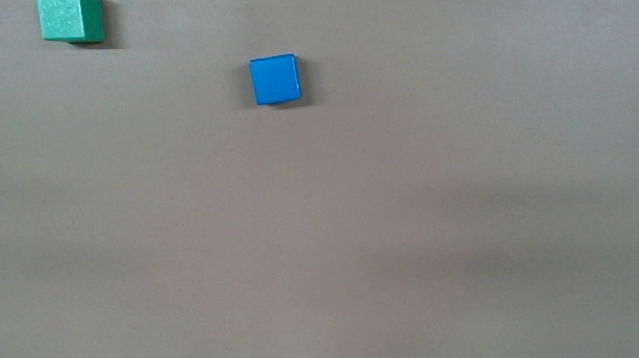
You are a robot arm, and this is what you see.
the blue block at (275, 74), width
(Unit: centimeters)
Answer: Best guess: 5.0 centimeters.
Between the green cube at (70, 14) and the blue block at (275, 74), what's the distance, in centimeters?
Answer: They're about 23.0 centimeters apart.
